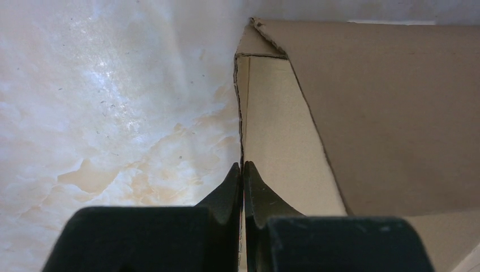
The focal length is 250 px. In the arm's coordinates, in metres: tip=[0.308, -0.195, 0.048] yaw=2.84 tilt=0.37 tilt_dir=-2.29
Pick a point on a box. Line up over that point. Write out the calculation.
Box: pixel (359, 92)
Going straight down, the gripper lands at: (236, 137)
Offset right in the image ~ 0.043 m
Offset up in the image ~ 0.057 m
Image right, in the arm's axes = (cos(yaw), sin(yaw)) = (cos(2.84), sin(2.84)) = (-0.955, 0.297)
Image up, in the arm's axes = (-sin(yaw), cos(yaw)) = (-0.297, -0.955)
Move = offset right * image right + offset up * image up = 0.043 * (-0.955, 0.297) + 0.057 * (-0.297, -0.955) = (-0.058, -0.042) m
Target = tip + move = (0.308, -0.195) + (-0.058, -0.042) = (0.250, -0.237) m
Distance to move = sqrt((-0.058)**2 + (-0.042)**2) = 0.072 m
Already lined up (within 0.02 m)? 0.072 >= 0.02, so no
